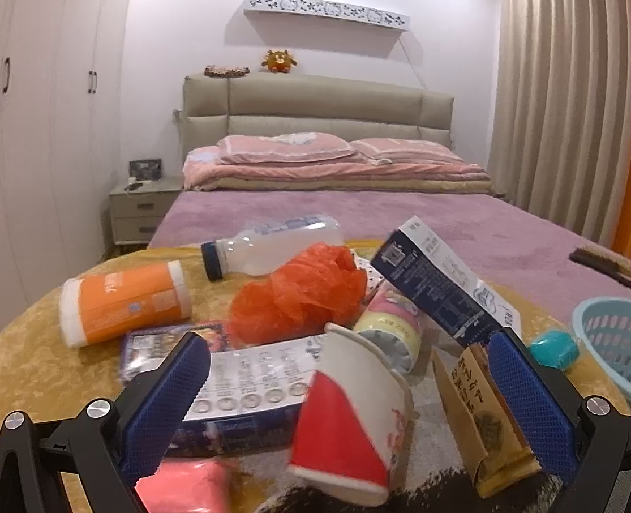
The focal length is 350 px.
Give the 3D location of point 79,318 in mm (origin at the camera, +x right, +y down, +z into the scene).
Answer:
(-190, 51, 229)

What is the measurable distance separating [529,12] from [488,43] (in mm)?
534

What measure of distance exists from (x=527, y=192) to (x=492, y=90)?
0.98 metres

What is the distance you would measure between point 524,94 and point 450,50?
0.69m

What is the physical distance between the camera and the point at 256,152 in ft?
5.28

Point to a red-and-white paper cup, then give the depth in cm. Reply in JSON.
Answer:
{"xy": [350, 422], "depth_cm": 14.3}

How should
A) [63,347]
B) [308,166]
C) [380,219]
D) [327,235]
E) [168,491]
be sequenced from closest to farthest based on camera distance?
[168,491]
[63,347]
[327,235]
[380,219]
[308,166]

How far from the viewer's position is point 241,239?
0.37 metres

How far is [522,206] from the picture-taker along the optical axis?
7.235 ft

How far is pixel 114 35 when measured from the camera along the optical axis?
1.62 m

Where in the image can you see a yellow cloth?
[11,371]

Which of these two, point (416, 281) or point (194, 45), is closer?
point (416, 281)

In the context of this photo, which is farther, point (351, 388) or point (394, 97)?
point (394, 97)

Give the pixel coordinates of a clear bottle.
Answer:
(270, 247)

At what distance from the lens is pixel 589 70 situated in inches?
55.80

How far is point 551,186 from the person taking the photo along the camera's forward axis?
1923 mm

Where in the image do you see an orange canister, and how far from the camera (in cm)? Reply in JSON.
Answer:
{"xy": [123, 300], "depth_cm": 25.4}

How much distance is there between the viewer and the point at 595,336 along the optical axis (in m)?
0.39

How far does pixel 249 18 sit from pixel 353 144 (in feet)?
3.79

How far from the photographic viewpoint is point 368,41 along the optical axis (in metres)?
2.14

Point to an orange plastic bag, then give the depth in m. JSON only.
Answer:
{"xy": [293, 298], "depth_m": 0.261}

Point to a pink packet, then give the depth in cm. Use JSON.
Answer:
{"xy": [185, 490], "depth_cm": 13.5}

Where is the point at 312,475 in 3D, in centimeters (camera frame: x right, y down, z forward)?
(-0.4, 9.6, 13.1)
